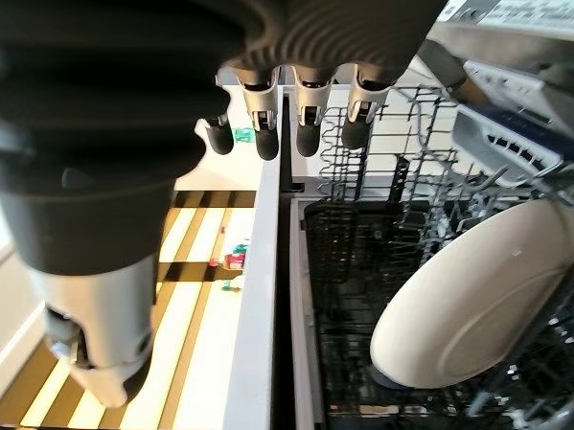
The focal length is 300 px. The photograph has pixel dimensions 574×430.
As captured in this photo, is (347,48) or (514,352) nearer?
(347,48)

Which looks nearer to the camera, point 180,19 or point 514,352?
point 180,19

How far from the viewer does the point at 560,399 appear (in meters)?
0.223

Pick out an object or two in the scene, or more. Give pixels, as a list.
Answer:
- plate (473, 300)

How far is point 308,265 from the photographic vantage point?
38.9 centimetres

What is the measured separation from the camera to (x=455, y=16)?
0.885 feet

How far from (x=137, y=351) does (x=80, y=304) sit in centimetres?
2.2

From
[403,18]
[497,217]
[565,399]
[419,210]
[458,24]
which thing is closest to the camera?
[403,18]

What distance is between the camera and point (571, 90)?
0.717 ft

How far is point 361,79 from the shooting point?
0.119 metres

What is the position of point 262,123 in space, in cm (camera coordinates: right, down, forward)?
(-1.4, -5.2, 17.2)

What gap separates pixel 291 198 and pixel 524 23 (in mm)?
372

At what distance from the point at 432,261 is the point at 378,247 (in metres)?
0.404

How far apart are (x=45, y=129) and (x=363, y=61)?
0.080 metres

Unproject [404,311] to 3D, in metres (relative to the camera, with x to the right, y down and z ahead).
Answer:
(0.066, 0.054, 0.172)

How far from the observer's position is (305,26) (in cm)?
7.3

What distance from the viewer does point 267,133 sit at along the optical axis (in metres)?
0.179

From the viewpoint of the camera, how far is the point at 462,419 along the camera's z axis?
0.282 m
